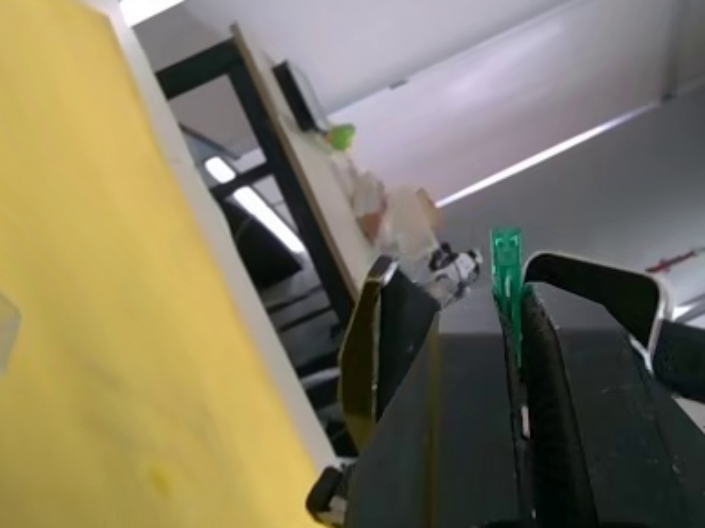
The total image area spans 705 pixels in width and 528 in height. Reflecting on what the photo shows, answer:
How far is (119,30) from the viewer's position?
27.12 inches

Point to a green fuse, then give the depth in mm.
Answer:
(505,275), 97 mm

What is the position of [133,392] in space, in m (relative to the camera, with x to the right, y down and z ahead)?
(-0.108, 0.064, 0.373)

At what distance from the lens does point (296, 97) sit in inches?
50.28

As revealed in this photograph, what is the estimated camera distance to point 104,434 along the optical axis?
13.01 inches

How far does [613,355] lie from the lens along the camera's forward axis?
0.07 meters

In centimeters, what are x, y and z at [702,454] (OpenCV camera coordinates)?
(3.2, 1.8, 6.2)

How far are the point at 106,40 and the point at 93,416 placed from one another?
15.04 inches

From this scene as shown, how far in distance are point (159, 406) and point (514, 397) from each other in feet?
1.15

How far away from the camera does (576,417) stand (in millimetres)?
65

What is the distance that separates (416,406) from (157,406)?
343 mm

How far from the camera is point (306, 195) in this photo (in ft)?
3.76

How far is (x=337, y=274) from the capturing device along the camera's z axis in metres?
1.15

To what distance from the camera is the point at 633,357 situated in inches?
2.81
